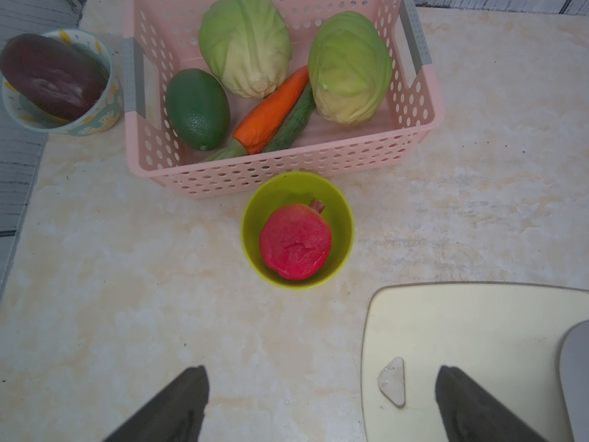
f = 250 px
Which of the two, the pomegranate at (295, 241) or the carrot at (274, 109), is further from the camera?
carrot

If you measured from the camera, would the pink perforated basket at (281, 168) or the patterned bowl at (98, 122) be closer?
pink perforated basket

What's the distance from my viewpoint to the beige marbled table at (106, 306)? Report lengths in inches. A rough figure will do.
11

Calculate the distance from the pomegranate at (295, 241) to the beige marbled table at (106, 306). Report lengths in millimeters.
229

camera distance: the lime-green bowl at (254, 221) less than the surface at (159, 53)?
yep

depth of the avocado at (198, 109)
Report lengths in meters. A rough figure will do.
0.27

